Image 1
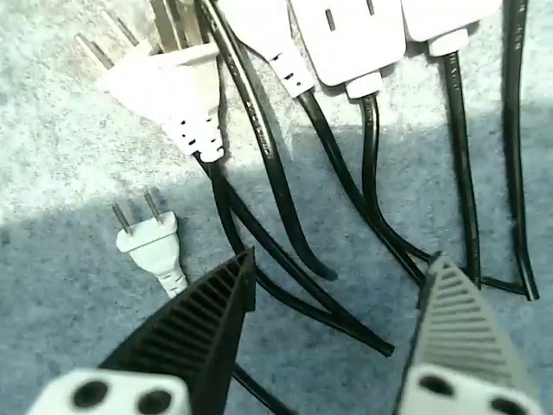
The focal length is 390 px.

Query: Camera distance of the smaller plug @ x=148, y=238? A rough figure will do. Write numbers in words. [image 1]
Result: one hundred fifty-three millimetres
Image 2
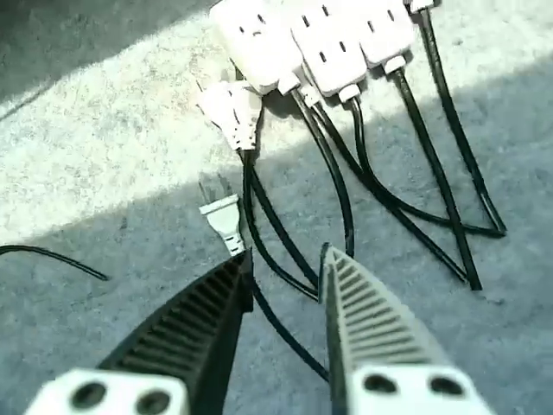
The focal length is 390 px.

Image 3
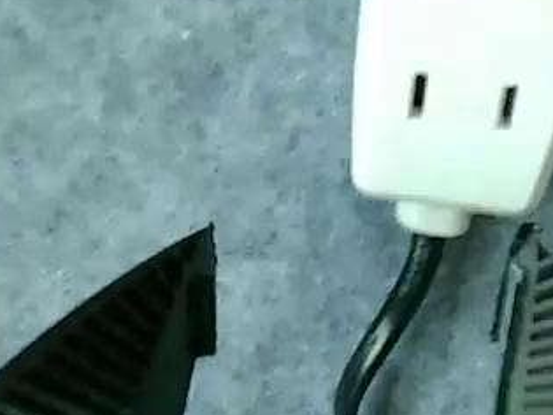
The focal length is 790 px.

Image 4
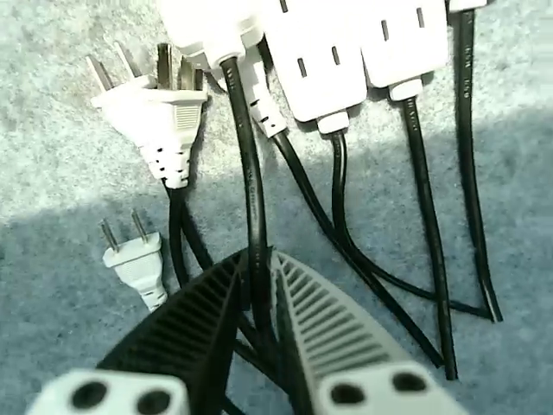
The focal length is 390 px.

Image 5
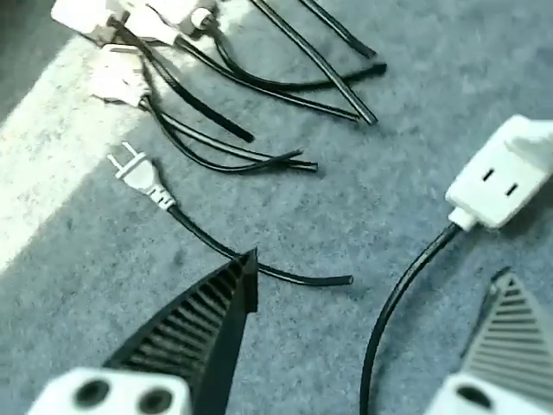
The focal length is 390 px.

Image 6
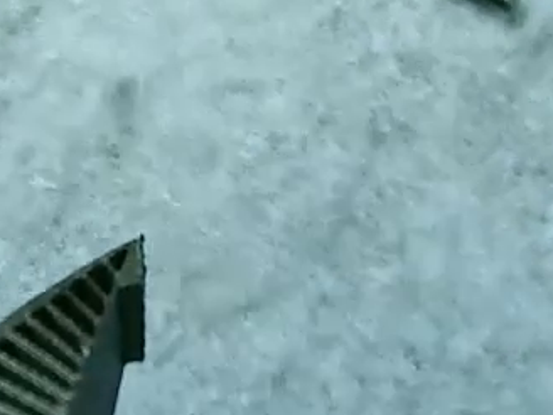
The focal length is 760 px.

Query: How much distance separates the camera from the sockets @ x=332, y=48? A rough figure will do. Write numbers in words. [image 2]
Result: two hundred twelve millimetres
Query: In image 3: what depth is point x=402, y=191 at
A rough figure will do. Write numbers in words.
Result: one hundred fifteen millimetres
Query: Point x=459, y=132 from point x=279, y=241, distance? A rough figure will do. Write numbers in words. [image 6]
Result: forty-three millimetres
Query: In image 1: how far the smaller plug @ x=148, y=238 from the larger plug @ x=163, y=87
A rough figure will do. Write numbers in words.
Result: fifty-eight millimetres
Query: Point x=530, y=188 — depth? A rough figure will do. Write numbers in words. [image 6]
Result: one hundred fifty millimetres
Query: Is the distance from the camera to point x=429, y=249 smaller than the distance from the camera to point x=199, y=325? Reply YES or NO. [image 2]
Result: NO
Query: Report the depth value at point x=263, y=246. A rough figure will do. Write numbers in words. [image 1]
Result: one hundred sixty-five millimetres
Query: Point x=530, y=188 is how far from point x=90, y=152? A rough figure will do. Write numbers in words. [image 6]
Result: ninety-nine millimetres
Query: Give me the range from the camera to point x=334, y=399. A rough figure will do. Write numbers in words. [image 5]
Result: two hundred fourteen millimetres
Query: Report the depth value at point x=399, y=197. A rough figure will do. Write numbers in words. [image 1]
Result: one hundred fifty-seven millimetres
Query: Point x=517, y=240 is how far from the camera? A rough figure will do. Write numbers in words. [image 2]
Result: two hundred twenty-two millimetres
